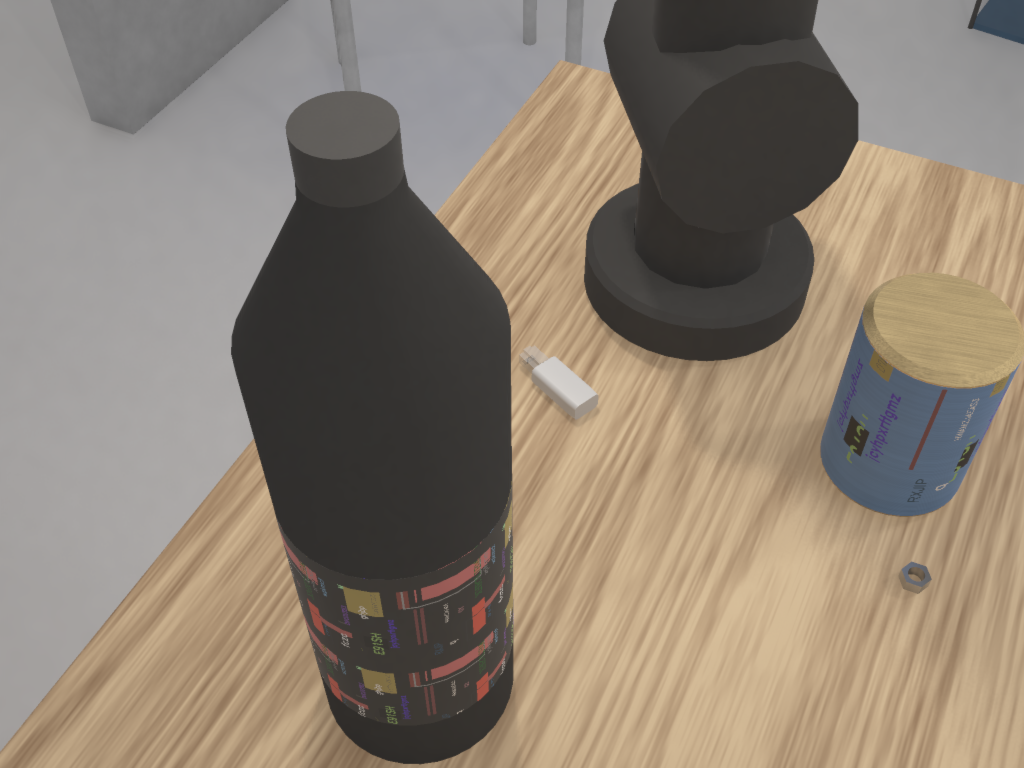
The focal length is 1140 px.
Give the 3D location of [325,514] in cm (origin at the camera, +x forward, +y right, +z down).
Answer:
(36.7, -6.0, 4.2)

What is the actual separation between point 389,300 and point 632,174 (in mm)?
488

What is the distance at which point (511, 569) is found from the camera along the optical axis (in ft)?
1.494

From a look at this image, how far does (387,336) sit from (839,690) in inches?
12.57

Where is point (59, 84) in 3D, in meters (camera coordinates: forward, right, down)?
(2.270, -0.898, -0.594)

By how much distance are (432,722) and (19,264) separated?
5.539 ft

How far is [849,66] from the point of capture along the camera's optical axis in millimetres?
2297

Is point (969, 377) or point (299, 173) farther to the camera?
point (969, 377)

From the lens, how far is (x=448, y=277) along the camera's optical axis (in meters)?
0.332

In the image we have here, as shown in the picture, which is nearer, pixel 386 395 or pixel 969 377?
pixel 386 395

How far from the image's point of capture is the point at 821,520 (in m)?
0.592

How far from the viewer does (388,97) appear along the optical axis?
7.334ft

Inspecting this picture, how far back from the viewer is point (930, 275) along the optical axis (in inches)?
21.77

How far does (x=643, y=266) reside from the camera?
667mm

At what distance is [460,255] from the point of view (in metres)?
0.343

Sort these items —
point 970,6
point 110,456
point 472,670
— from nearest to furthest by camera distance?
point 472,670 < point 110,456 < point 970,6

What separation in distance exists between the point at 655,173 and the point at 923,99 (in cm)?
186.0
